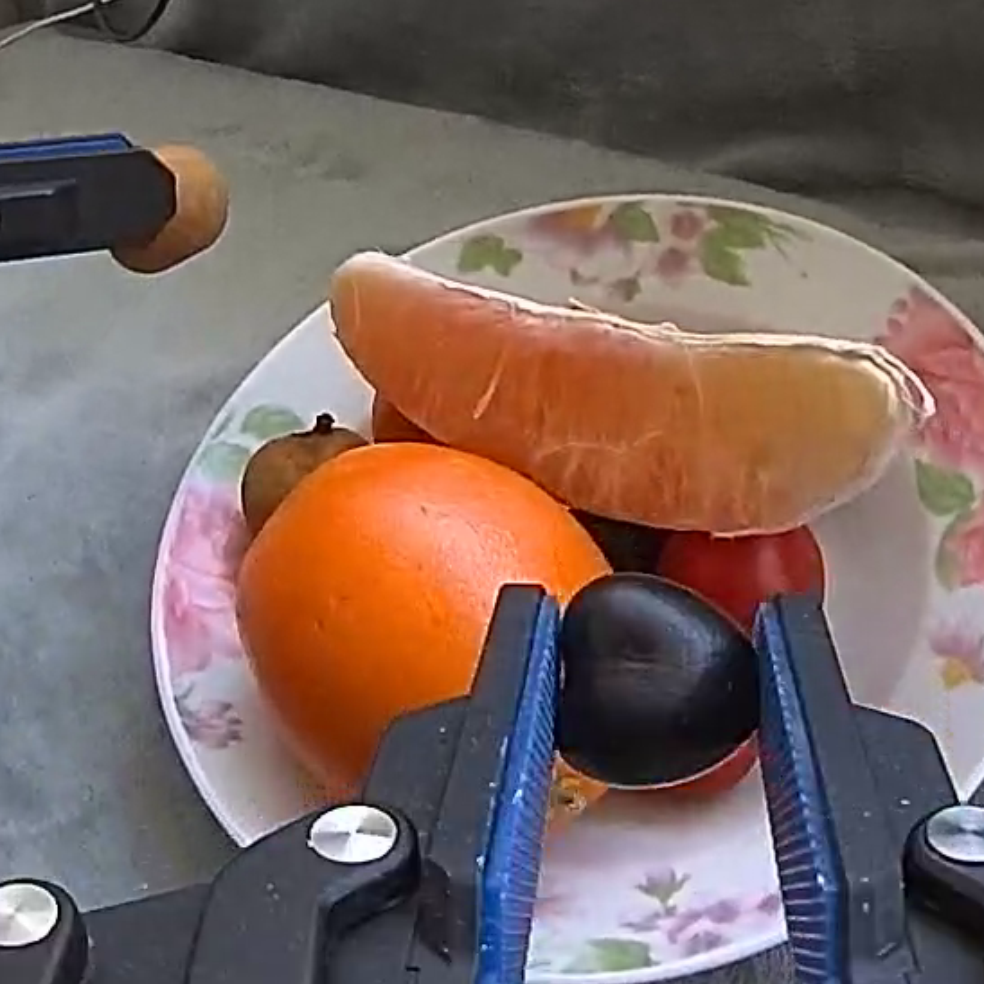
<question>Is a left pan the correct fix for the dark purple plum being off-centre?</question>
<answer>No.</answer>
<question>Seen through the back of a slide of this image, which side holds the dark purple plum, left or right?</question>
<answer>Left.</answer>
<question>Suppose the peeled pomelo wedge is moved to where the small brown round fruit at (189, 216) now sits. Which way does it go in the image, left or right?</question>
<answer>Left.</answer>
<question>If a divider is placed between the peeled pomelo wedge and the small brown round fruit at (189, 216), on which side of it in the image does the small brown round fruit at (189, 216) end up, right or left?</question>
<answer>Left.</answer>
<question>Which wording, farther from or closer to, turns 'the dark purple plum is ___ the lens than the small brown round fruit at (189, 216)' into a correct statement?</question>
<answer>Closer to.</answer>
